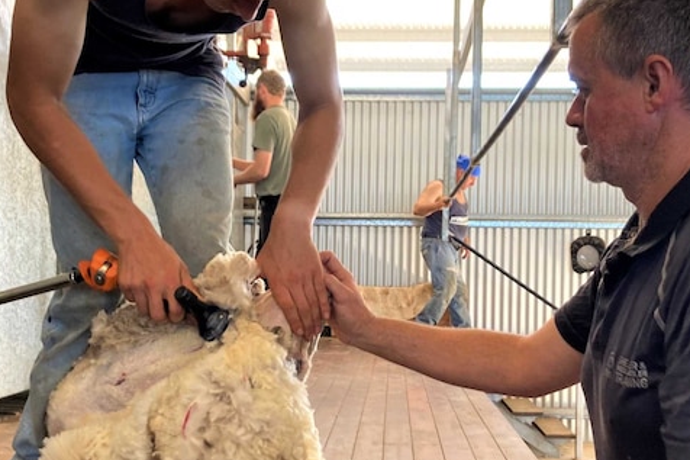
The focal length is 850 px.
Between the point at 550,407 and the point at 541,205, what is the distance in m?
2.74

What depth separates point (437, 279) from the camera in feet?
26.4

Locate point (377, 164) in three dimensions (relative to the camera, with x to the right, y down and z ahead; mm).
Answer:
(457, -918, 11897)

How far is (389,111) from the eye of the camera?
1194cm

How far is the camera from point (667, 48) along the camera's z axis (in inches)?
50.8

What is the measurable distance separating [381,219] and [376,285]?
90 centimetres

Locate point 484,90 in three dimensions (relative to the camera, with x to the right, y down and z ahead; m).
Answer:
(1.95, -1.94, 11.81)

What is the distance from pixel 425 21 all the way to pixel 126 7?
1007 cm

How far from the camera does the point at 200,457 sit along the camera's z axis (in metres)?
1.58

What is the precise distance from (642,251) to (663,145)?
0.17m

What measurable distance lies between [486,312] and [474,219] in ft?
4.22

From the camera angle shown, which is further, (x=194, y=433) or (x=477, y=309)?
(x=477, y=309)

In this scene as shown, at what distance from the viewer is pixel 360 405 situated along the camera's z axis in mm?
4951

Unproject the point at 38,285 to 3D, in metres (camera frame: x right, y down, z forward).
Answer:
(-0.65, 0.12, 1.79)

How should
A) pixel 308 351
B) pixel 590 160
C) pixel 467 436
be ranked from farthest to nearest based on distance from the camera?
1. pixel 467 436
2. pixel 308 351
3. pixel 590 160

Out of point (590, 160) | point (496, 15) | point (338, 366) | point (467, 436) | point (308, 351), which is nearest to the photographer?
point (590, 160)

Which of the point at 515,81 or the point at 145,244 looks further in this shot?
the point at 515,81

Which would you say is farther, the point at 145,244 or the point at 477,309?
the point at 477,309

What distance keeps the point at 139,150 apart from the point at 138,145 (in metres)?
0.01

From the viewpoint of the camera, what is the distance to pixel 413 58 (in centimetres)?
1251

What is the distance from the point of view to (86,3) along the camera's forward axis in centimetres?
173

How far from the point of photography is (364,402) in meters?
5.06

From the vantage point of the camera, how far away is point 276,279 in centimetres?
172
